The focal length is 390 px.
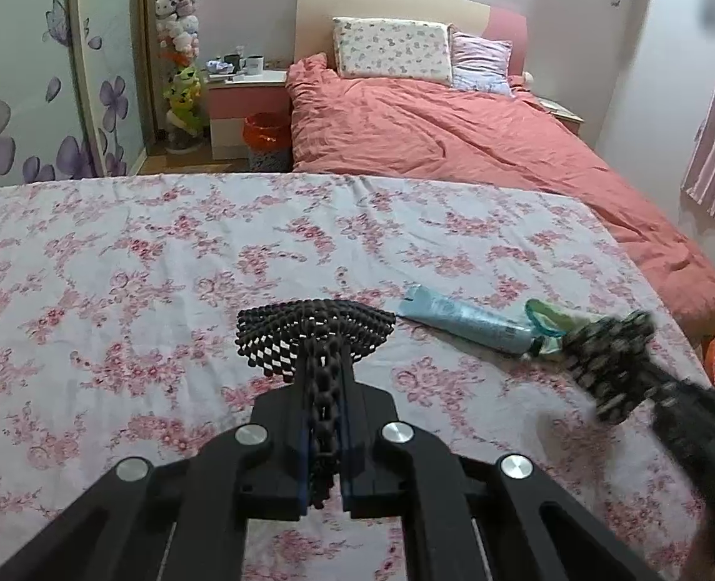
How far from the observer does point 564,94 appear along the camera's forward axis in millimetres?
2346

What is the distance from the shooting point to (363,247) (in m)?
0.351

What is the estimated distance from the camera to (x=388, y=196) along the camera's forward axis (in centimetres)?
42.5

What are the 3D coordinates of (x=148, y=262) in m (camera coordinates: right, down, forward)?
(-0.181, -0.023, 0.299)

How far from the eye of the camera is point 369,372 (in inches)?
10.02

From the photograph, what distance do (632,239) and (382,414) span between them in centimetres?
126.2

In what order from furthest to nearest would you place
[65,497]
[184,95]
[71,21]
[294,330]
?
[184,95], [71,21], [65,497], [294,330]

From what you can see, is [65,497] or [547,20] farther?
[547,20]

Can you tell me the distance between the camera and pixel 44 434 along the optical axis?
0.569 feet

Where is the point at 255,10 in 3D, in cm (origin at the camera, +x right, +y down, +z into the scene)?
(-53.6, -155.2, 167.7)

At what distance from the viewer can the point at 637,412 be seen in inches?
9.78

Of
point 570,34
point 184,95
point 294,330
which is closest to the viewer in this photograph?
point 294,330

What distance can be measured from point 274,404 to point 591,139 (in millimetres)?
3509

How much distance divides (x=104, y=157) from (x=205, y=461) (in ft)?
5.894

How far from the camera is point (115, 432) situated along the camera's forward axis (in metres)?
0.191

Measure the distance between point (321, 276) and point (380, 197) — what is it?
0.477 feet

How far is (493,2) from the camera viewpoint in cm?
182.8

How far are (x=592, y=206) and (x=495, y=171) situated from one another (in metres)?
0.368

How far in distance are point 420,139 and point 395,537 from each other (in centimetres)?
124.5

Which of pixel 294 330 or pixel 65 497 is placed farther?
pixel 65 497

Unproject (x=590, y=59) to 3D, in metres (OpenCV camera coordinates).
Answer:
(1.839, -1.709, 2.151)

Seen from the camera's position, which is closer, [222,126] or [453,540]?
[453,540]

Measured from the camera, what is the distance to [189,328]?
259 millimetres
